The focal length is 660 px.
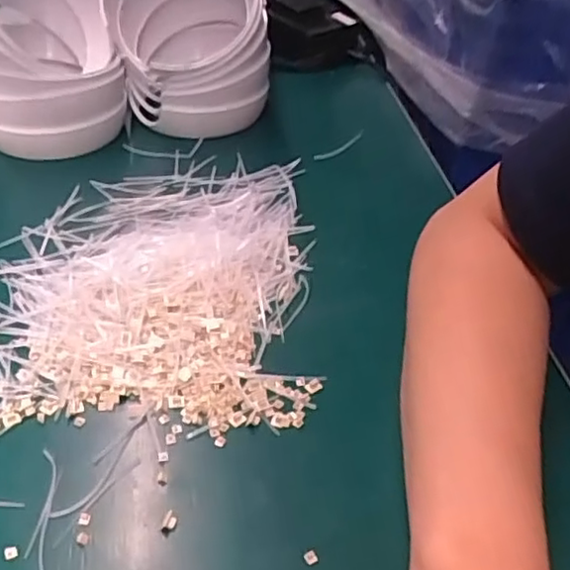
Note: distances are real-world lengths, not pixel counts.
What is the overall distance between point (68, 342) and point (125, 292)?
0.156 feet

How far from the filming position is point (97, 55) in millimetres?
540

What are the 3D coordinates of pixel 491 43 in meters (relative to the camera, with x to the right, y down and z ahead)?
(0.155, -0.182, 0.521)

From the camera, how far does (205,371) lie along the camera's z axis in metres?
0.334

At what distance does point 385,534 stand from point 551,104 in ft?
1.303

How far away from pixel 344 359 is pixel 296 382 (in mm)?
33

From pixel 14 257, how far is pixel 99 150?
140 mm

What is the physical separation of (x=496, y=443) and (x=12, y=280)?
0.922 ft

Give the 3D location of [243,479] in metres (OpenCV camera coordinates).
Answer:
(-0.019, 0.089, 0.295)

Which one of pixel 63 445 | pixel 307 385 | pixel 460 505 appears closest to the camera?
pixel 460 505

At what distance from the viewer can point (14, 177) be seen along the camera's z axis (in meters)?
0.504

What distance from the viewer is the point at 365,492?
29.3 centimetres

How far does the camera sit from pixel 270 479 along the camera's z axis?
0.296m

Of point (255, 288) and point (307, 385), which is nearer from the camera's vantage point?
point (307, 385)

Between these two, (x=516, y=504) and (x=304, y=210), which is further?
(x=304, y=210)

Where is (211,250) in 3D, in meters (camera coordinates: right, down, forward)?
(-0.045, -0.021, 0.400)

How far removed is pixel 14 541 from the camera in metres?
0.261

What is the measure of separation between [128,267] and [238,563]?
190 mm

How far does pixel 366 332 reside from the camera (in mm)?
371

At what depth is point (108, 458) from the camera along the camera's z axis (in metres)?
0.297

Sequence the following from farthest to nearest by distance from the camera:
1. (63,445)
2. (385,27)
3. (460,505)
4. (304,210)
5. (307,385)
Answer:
(385,27), (304,210), (307,385), (63,445), (460,505)

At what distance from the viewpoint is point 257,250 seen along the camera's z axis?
41.2cm

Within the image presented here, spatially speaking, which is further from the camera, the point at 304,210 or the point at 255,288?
the point at 304,210
